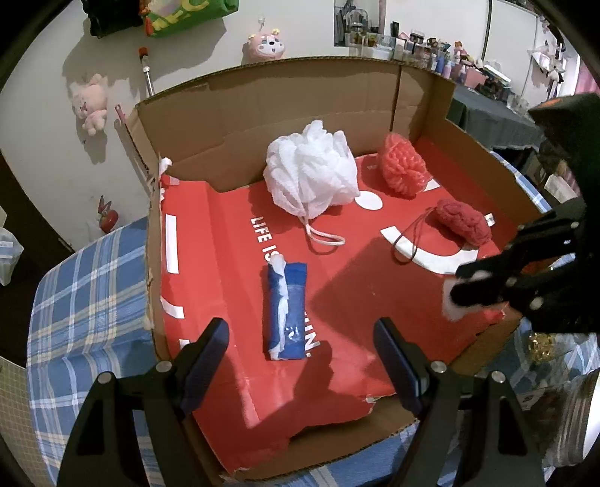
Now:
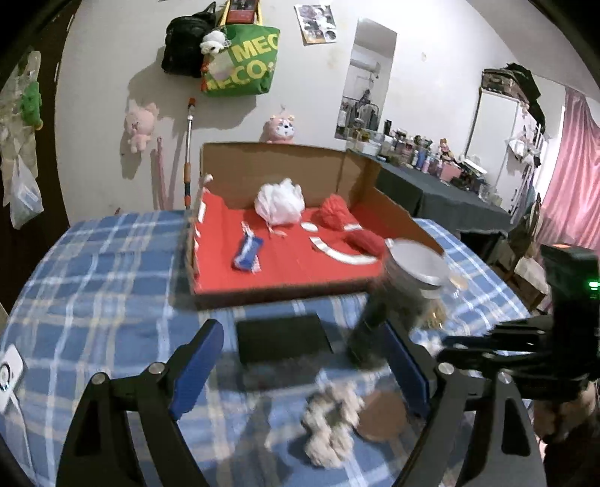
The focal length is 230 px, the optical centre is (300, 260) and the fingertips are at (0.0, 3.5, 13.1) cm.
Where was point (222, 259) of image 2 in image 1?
[241, 337]
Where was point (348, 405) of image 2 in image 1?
out of view
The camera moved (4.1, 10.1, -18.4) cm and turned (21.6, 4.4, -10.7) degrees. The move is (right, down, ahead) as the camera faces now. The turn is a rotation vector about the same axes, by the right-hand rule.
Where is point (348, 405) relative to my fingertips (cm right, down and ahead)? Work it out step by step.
In image 1: out of view, so can't triangulate
Estimated depth ~ 15.9 cm
Right of the camera ~ 3.9 cm
Down from the camera ~ 12.0 cm
From the fingertips = (right, down, depth) - fingertips = (3.9, 12.0, 15.9) - (0.0, 3.5, 13.1) = (3.9, 8.5, 2.8) cm
If I closed now, would that point be between the fingertips? no
